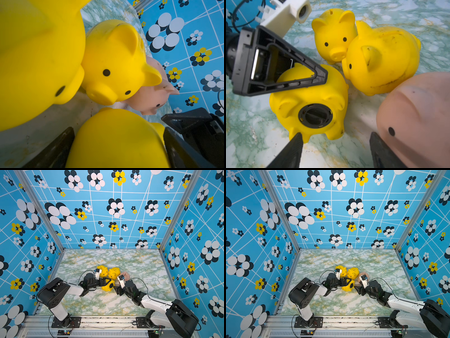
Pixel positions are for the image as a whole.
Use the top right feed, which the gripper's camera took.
Pointing the TCP at the tipped piggy bank at pixel (308,99) means moving it in the image up.
For a straight-on approach to the scuffed piggy bank at pixel (384,58), shift the end effector 6.6 centimeters right and 5.1 centimeters up.
To center on the tipped piggy bank at pixel (308,99), the arm must translate left.
The approach-axis offset between the TCP and the tipped piggy bank at pixel (308,99) is 3.3 centimeters.
